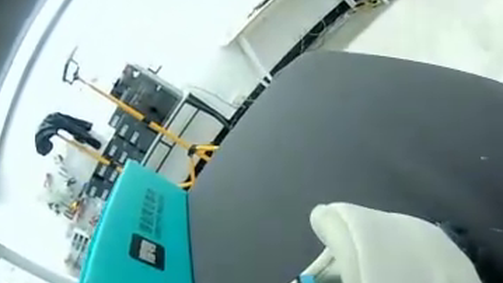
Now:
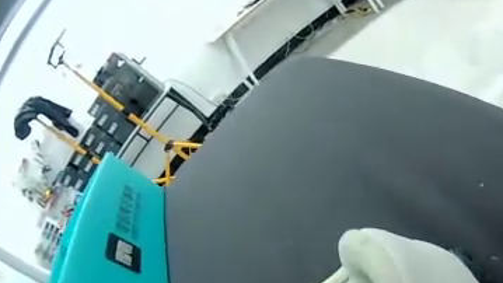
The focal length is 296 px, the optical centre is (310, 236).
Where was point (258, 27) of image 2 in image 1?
[270, 27]
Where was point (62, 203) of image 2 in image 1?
[89, 214]
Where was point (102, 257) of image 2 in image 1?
[127, 256]
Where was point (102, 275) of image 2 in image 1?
[127, 273]
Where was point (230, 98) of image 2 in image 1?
[249, 99]
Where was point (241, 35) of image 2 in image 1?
[254, 36]
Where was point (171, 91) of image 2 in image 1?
[190, 97]
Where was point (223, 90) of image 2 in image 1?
[242, 92]
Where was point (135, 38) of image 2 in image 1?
[147, 47]
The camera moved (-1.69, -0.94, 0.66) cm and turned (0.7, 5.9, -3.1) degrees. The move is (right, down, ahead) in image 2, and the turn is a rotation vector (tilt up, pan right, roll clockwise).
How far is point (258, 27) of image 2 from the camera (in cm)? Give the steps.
In image 1: (270, 27)
Lens distortion: too large to triangulate
Depth ≈ 240.7 cm
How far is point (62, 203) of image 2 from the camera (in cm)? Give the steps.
In image 1: (89, 214)
Lens distortion: too large to triangulate
Depth ≈ 237.4 cm
